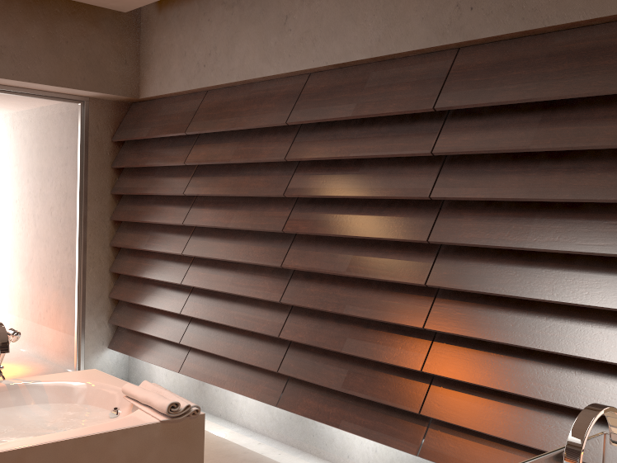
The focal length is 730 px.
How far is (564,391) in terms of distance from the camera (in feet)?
8.83

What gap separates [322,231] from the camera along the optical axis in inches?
144

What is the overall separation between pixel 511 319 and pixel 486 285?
0.56ft

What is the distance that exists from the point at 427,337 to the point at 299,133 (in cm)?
133

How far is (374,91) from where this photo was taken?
3.50 metres

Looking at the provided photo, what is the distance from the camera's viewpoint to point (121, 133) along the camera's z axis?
208 inches

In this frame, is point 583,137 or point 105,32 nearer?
point 583,137

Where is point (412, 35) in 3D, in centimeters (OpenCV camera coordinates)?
(47, -89, 334)

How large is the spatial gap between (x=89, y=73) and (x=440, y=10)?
2674 millimetres

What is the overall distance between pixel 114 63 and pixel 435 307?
304cm

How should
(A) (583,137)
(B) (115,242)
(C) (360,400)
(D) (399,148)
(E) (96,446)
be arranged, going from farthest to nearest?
(B) (115,242), (C) (360,400), (D) (399,148), (A) (583,137), (E) (96,446)

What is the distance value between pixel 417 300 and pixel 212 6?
2.36 meters

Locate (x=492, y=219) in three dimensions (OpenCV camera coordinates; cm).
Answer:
(75, -5, 298)

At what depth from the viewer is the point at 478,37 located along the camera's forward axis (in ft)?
10.1

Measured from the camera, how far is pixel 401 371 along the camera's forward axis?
3.36 meters

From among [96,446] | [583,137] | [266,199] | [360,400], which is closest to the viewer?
[96,446]

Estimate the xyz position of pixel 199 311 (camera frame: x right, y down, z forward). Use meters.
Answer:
(-0.67, 0.49, 4.51)

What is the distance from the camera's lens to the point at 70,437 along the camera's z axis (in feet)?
7.70

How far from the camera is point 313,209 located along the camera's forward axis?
3.81 metres

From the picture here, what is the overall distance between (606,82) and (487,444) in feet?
4.91

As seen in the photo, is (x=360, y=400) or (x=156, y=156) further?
(x=156, y=156)

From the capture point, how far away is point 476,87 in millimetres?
3029

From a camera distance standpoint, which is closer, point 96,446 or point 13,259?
point 96,446
